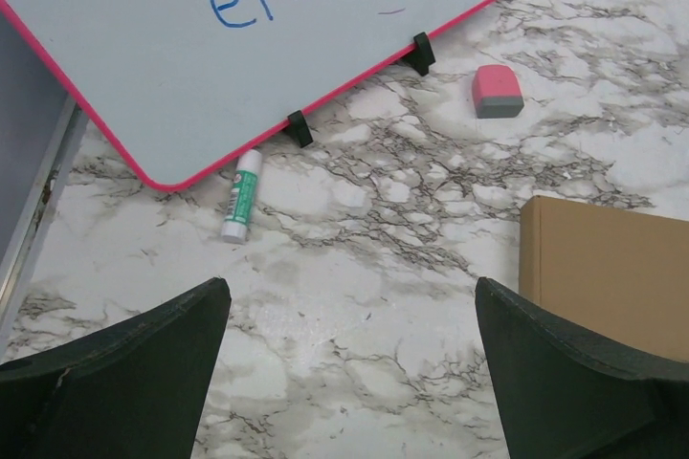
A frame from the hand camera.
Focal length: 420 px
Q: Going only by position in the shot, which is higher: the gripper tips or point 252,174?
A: point 252,174
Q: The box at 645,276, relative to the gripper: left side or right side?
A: right
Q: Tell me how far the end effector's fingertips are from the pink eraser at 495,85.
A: 33.4 centimetres
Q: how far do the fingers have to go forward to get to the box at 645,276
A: 11.1 centimetres
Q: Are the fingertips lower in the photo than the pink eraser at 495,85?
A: yes
